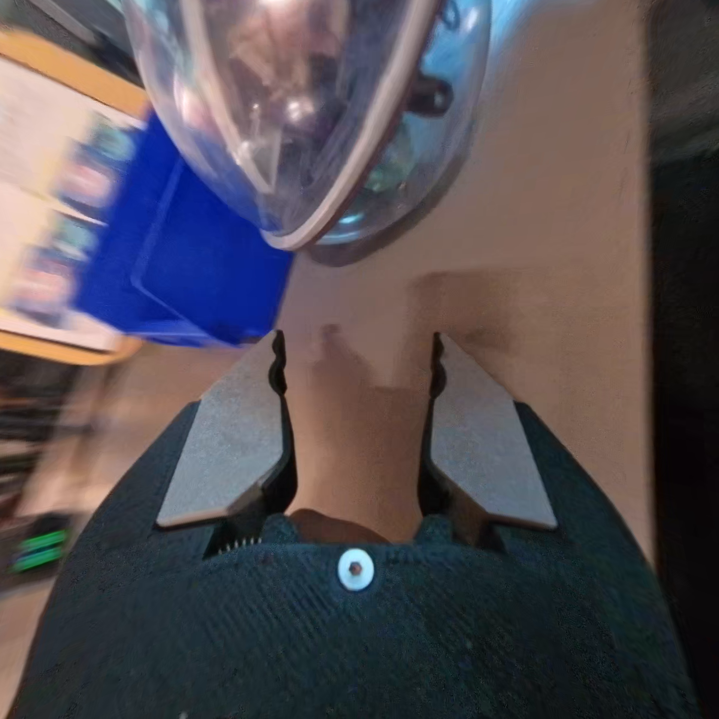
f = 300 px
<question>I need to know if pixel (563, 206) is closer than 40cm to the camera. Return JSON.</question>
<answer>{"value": true}</answer>
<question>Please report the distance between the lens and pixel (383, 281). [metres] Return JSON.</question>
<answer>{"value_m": 0.196}</answer>
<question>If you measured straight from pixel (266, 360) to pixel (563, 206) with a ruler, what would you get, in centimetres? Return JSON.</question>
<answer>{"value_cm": 15.1}</answer>
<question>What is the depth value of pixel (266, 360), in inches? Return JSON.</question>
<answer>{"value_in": 4.2}</answer>
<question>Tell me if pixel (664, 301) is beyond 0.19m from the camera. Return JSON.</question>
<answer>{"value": false}</answer>
